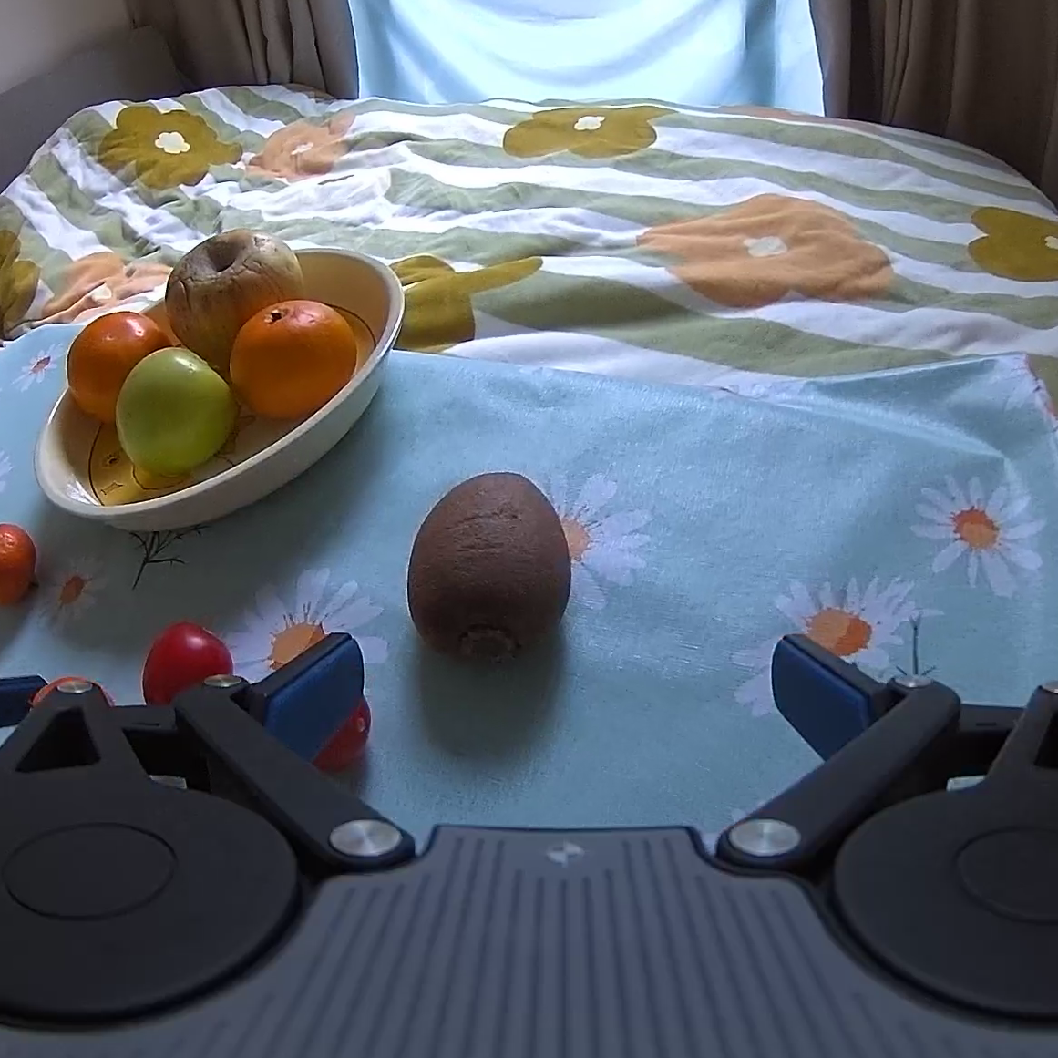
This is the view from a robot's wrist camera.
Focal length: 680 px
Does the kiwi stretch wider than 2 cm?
Yes.
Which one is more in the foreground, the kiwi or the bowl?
kiwi
